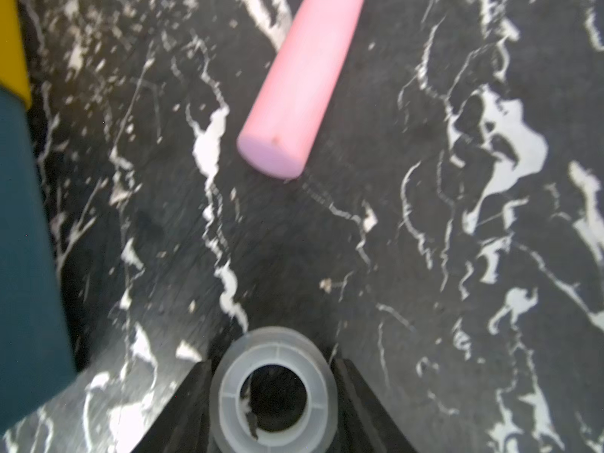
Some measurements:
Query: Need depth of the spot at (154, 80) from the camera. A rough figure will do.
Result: It's about 10 cm away.
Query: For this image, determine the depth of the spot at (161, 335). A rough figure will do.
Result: The depth is 9 cm.
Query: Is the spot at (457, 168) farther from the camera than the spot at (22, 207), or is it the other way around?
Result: Looks like the spot at (457, 168).
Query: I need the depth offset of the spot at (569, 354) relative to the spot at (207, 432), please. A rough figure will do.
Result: The gap is 5 cm.
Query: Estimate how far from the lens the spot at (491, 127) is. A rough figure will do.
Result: The camera is 12 cm from the spot at (491, 127).
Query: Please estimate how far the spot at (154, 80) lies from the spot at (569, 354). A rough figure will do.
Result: It's about 20 cm.
